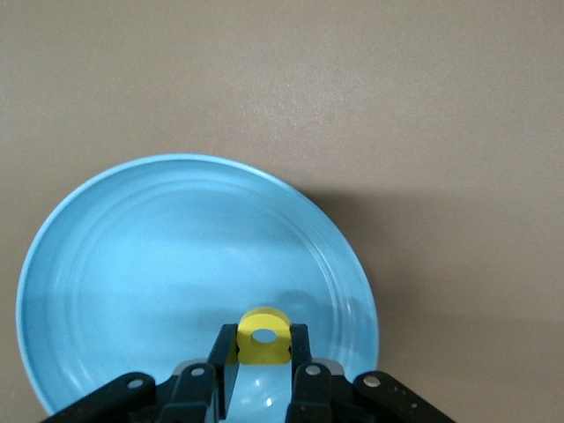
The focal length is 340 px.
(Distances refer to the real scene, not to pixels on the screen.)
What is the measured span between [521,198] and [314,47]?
0.14m

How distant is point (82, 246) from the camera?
19.3 centimetres

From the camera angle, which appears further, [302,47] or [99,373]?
[99,373]

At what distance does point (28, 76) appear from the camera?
18.7 cm

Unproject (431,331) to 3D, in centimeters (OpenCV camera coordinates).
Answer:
(8.7, 6.9, 20.1)

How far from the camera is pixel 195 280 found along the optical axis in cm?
20.1

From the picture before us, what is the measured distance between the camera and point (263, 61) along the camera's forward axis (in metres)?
0.18

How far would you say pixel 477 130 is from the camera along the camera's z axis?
179mm

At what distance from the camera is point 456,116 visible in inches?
7.03

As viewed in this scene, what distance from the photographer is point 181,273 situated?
20.1cm

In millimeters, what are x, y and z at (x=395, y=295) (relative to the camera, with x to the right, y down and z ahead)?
(64, 47, 198)

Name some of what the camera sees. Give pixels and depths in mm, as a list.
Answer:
- blue plate [132, 264]: 202 mm

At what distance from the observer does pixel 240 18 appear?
17.5 centimetres

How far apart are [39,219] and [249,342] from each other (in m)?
0.15

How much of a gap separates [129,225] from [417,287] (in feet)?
0.56

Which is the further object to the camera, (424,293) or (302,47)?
(424,293)

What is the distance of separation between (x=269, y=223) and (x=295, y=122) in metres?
0.06

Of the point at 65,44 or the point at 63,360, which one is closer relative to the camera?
the point at 65,44
